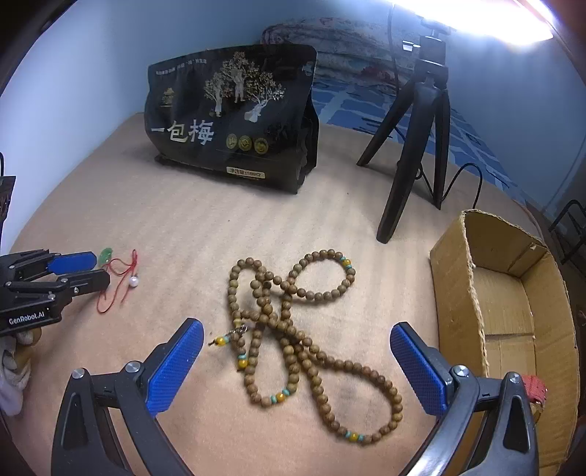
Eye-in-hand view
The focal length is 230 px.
The open cardboard box at [458, 293] vs the black tripod at [414, 147]: is the first one farther from the camera? True or false? Answer: False
I need to know which is nearer the camera, point [421, 126] or point [126, 193]. Answer: Point [421, 126]
Need to know the nearer one: point [185, 175] or point [165, 305]. Answer: Point [165, 305]
Which of the two, point [244, 284] or point [186, 362], is further from the camera? Answer: Point [244, 284]
How far from the camera would you say point [375, 282] is? Measure in millimetres. Answer: Around 173 mm
Please give distance of the black tripod at [414, 147] from the open cardboard box at [458, 293]. Measure in millimetres. Answer: Around 125 mm
